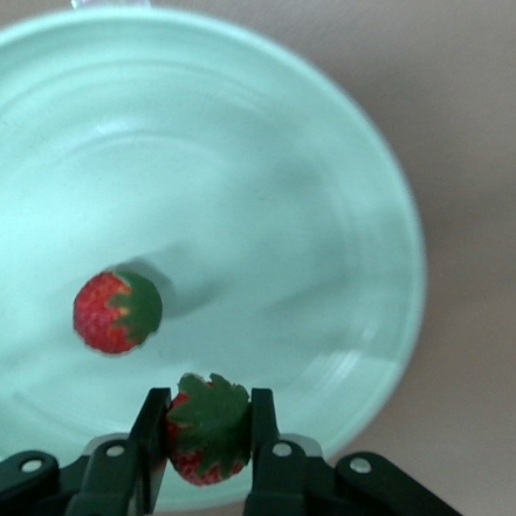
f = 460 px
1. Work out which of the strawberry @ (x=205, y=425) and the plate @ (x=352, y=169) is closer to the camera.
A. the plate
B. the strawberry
B.
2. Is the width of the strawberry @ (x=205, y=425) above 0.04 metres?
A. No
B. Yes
A.
